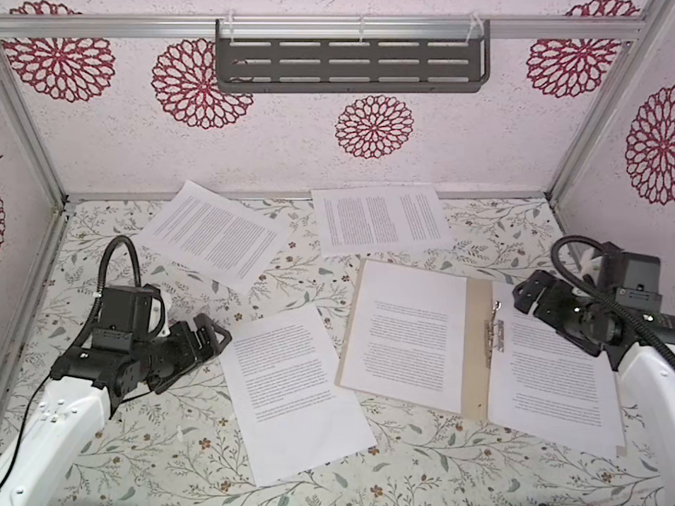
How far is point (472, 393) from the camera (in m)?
0.92
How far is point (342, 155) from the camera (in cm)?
121.0
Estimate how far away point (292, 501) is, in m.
0.81
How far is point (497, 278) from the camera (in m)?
1.09
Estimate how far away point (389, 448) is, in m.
0.87
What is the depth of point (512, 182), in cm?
126.4
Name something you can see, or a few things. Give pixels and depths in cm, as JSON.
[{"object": "white printed sheet", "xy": [349, 220], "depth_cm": 119.1}]
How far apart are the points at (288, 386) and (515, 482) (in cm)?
39.3
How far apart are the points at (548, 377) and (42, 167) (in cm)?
112.4
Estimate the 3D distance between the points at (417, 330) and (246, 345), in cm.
32.9
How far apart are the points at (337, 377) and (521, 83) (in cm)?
69.5
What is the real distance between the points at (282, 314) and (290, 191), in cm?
35.7
